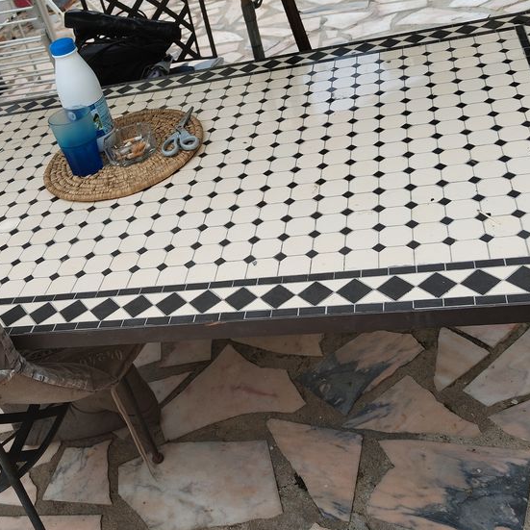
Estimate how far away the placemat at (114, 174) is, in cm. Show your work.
Edge pixels: (51, 194), (199, 119)
Actual size ≈ 34.5 cm
Size in pixels = sqrt((199 - 51)^2 + (194 - 119)^2) = 166 px
Focal length ≈ 720 px
Depth = focal length * actual size / size in pixels = 720 * 34.5 / 166 = 149.6 cm
